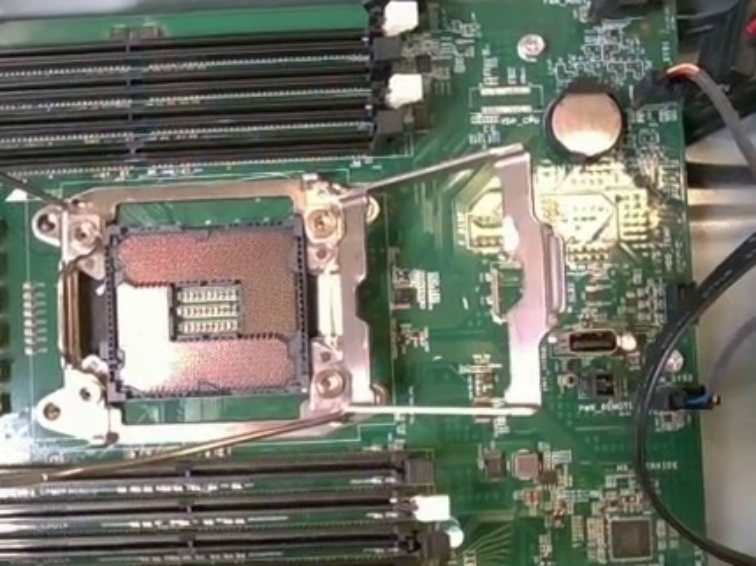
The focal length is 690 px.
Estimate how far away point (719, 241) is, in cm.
21.7
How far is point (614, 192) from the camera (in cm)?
20.5
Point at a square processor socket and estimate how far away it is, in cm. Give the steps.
Pixel: (208, 304)
Edges: (109, 312), (303, 305)
Size in pixels = √((303 - 109)² + (312 - 305)²) = 194 px
True size ≈ 5.7 cm
Distance = focal length · true size / size in pixels = 690 · 5.7 / 194 = 20.3 cm
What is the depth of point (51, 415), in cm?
20.6
